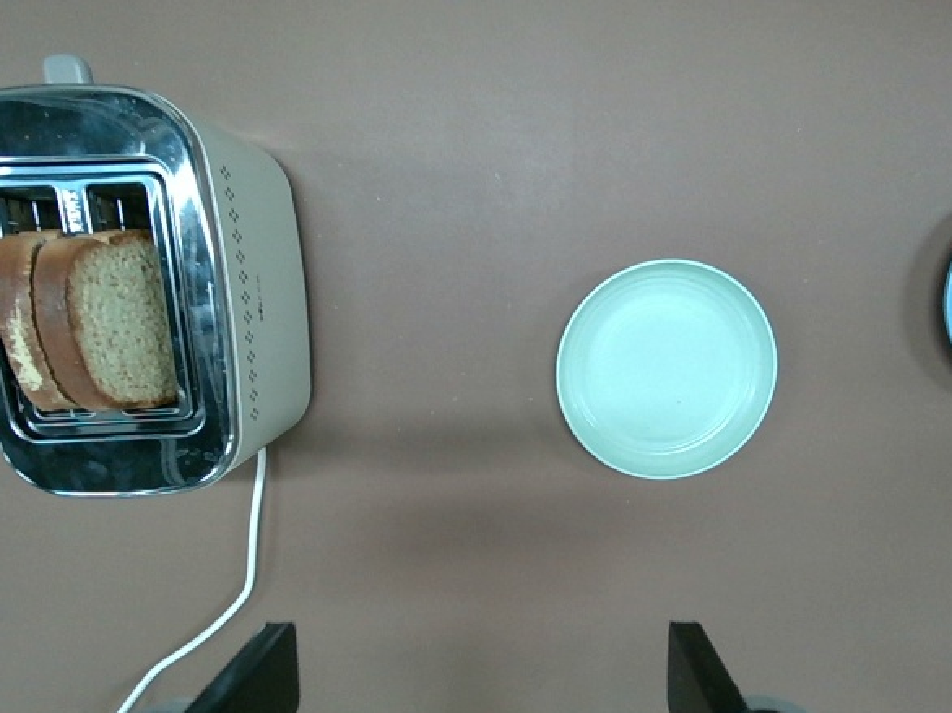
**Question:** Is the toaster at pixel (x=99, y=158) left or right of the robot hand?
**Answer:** left

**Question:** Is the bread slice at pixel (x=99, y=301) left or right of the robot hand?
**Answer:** left

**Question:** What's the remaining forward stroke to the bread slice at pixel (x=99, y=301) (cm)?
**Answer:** 20.0

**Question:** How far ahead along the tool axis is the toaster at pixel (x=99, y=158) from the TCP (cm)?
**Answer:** 21.5

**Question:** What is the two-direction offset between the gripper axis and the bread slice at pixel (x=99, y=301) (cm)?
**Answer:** left 23.2 / up 10.0

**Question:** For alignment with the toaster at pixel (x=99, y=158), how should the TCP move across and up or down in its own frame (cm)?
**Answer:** left 23.8 / up 18.3

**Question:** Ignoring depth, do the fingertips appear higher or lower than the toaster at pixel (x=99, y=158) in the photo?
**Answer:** lower

